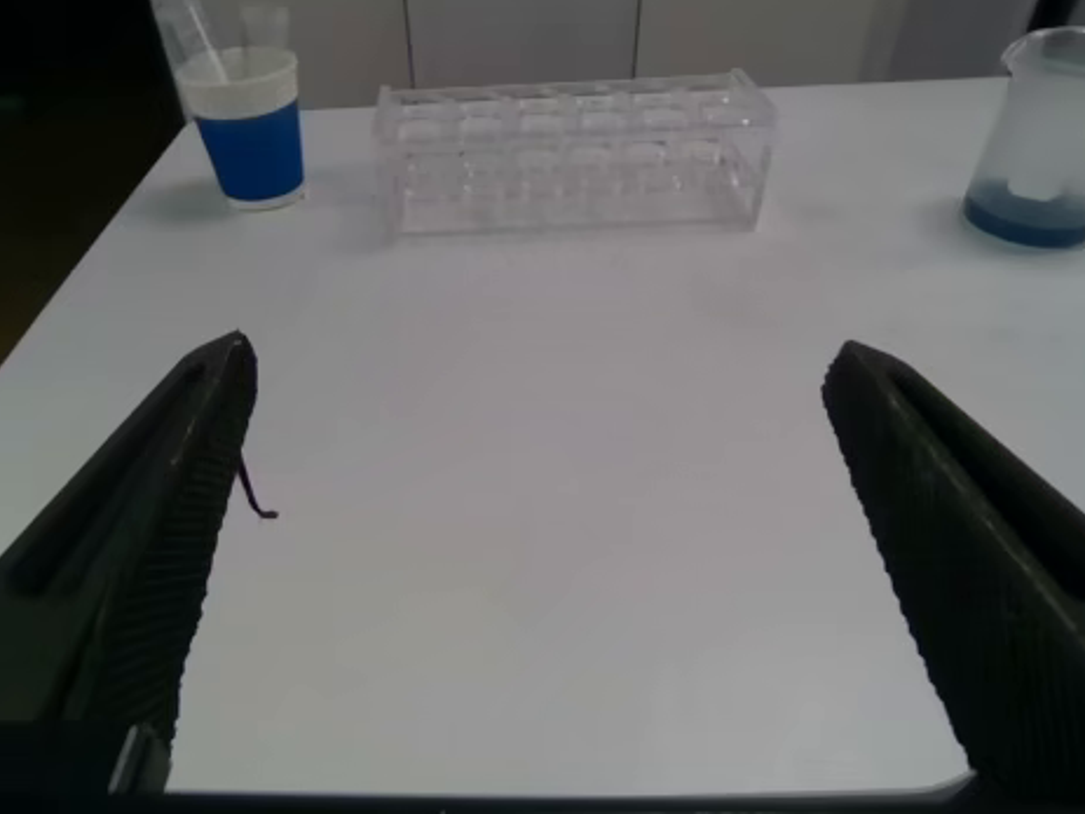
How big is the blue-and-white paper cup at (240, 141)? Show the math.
Real span: about 10.4 cm
Edges: (235, 50), (245, 207)
Span in pixels = sqrt((245 - 235)^2 + (207 - 50)^2) = 157 px
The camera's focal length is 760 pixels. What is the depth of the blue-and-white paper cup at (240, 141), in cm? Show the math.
Distance from the camera = focal length * real span / span in pixels = 760 * 10.4 / 157 = 50.3 cm
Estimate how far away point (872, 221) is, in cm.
48.1
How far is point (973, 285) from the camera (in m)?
0.42
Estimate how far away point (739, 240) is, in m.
0.47
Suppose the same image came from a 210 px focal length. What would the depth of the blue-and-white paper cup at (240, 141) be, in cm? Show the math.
Distance from the camera = focal length * real span / span in pixels = 210 * 10.4 / 157 = 13.9 cm
